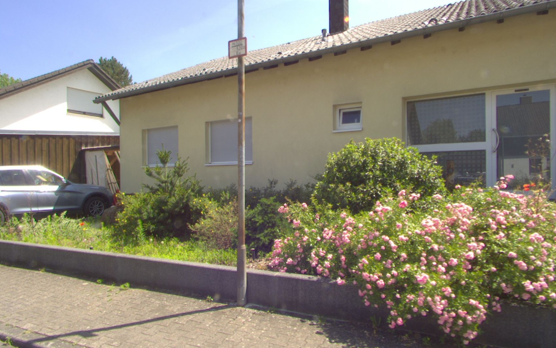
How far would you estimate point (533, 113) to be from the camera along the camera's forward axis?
21.3 ft

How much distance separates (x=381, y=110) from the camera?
24.3 ft

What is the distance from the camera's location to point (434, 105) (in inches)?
286

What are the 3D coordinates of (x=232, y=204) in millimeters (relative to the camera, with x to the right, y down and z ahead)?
(-899, 571, 6715)

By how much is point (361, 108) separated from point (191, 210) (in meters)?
4.43

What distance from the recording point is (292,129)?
8458mm

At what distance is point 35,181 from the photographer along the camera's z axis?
30.9ft

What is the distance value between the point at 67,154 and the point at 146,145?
167 inches

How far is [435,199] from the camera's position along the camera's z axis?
4478 mm

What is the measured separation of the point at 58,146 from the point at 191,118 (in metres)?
6.51

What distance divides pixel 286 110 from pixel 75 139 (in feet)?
31.6

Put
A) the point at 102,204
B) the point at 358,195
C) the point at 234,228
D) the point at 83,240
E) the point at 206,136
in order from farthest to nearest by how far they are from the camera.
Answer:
1. the point at 102,204
2. the point at 206,136
3. the point at 83,240
4. the point at 234,228
5. the point at 358,195

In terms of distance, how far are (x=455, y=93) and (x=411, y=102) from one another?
86 centimetres

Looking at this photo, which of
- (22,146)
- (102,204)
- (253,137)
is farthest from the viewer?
(22,146)

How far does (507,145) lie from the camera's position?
6607 millimetres

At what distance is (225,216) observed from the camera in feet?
18.9

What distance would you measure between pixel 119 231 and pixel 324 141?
5.00 meters

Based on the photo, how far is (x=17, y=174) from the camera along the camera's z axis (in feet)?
30.3

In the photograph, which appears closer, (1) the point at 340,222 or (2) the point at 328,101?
(1) the point at 340,222

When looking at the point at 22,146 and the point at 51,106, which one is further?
the point at 51,106

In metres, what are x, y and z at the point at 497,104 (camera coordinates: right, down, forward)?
(4.19, -1.28, 6.65)

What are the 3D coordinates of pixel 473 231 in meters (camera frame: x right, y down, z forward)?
(1.87, 0.53, 3.33)
